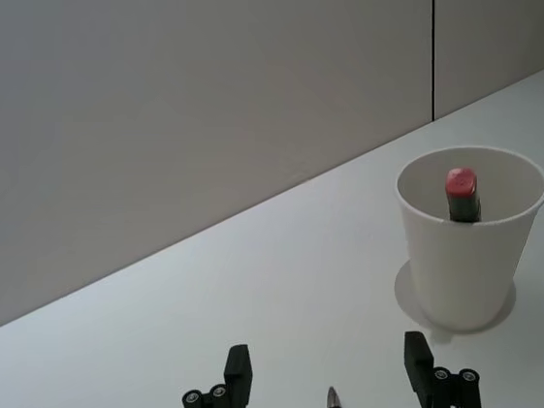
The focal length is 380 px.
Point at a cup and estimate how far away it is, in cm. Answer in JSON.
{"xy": [462, 262], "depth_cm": 22.6}
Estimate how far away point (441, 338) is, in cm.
28.1
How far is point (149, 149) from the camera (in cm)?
36.0
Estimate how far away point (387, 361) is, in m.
0.273
